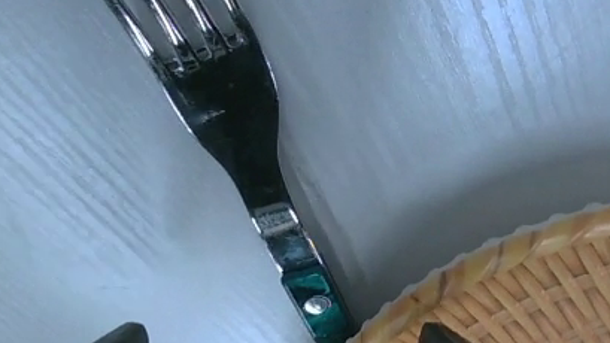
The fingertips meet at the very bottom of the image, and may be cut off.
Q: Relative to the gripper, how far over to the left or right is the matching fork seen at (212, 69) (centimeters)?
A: 1.4 cm to the left
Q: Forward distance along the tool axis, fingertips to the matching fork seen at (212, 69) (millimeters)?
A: 29 mm
